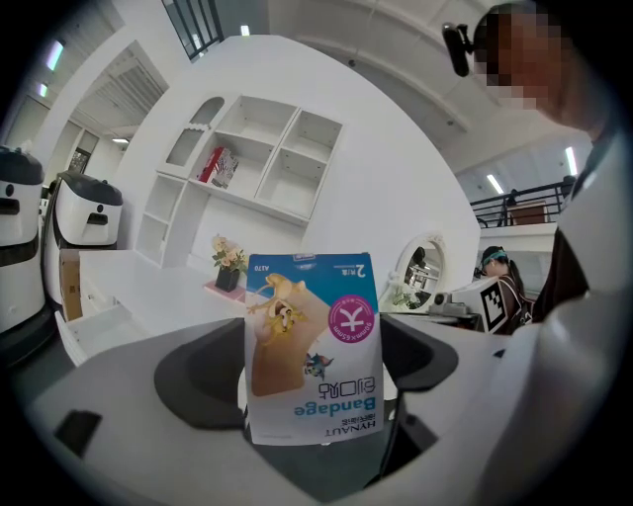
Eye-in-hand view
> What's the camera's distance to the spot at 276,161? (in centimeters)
70.2 centimeters from the camera.
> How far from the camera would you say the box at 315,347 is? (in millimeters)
Around 82 millimeters.
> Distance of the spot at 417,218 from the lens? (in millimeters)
It's about 1048 millimeters away.
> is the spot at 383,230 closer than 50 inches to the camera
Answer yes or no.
Yes
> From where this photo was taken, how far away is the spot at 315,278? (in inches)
Maybe 3.9 inches.
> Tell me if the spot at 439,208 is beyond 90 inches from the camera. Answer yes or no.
No
